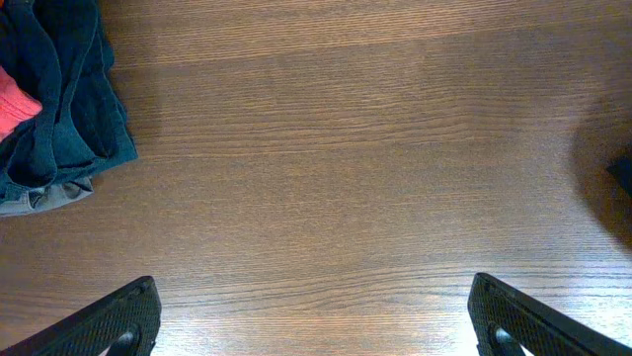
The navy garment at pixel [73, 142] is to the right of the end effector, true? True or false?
False.
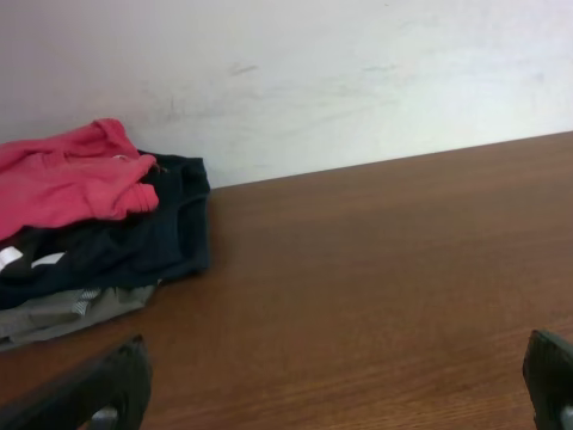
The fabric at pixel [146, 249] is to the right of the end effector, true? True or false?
False.
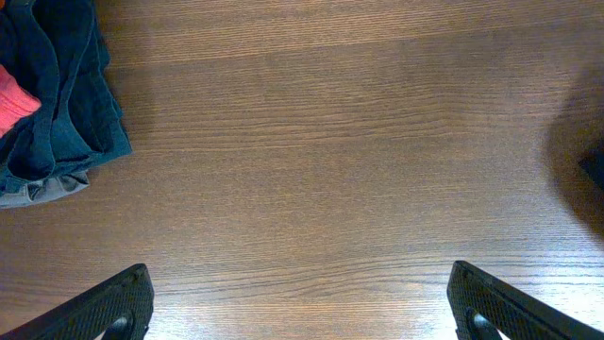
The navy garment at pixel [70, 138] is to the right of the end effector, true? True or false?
False.
